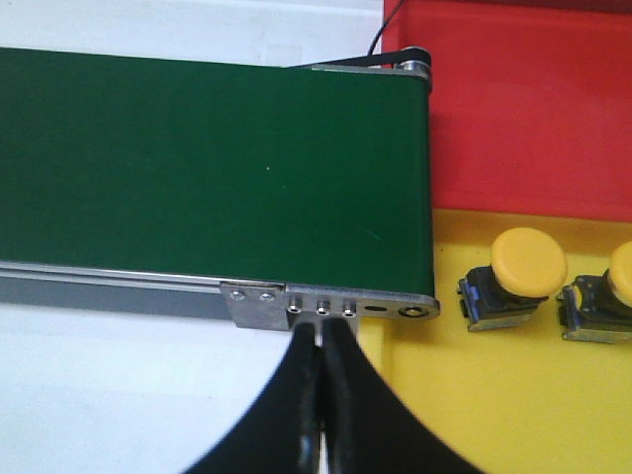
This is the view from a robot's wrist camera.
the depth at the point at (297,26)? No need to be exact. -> Around 0.45 meters.
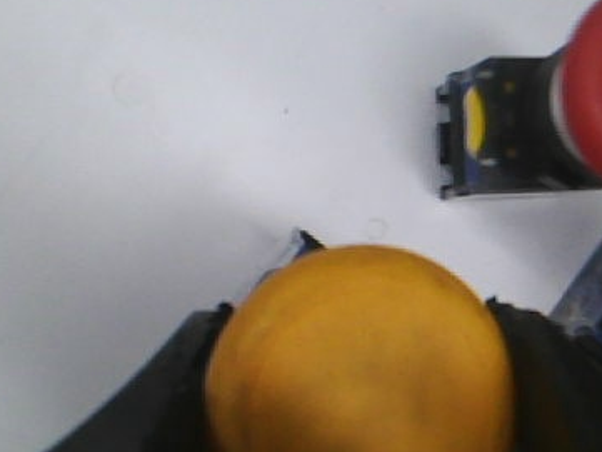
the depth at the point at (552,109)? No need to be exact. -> Around 0.14 meters.
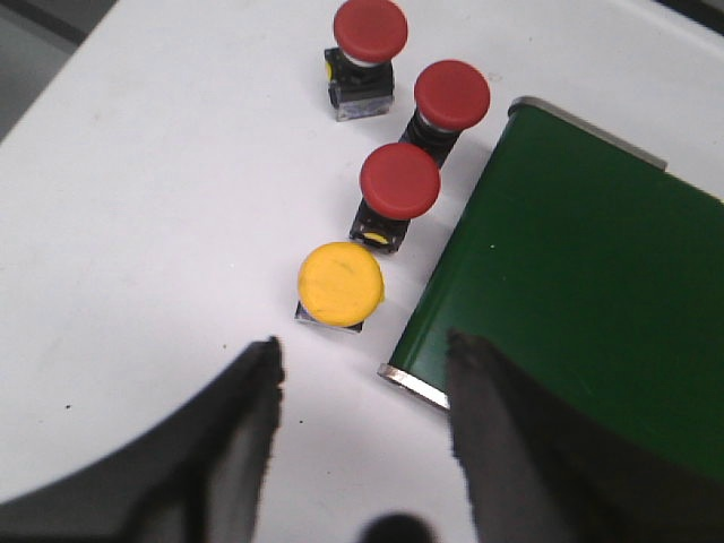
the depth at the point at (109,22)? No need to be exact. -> Around 0.34 meters.
